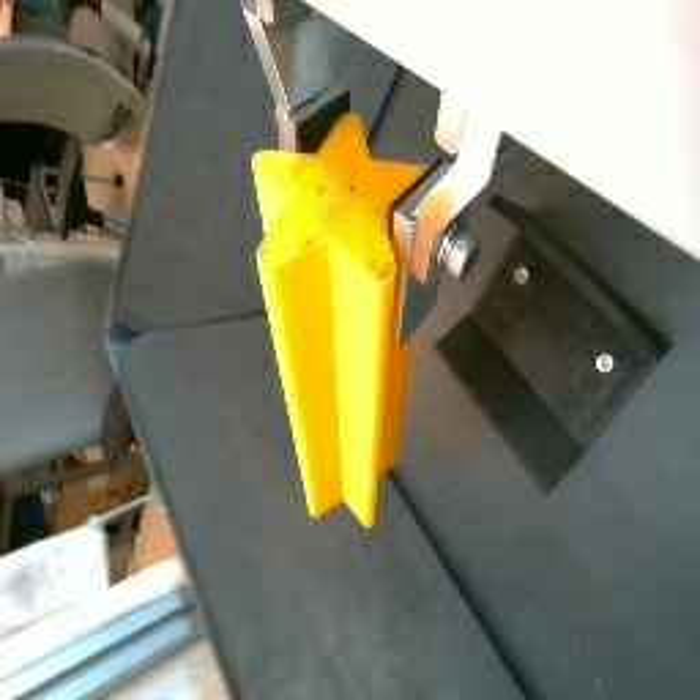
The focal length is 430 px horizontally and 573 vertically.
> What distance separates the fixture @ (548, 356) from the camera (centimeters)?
Depth: 32.4 cm.
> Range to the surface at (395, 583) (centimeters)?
The surface at (395, 583) sits about 39.1 cm away.
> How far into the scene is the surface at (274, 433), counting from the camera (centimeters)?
Around 46.4 cm.
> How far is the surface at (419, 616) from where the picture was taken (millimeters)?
Estimated at 378 mm.
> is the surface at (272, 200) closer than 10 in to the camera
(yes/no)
yes
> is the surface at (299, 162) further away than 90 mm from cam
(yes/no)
yes
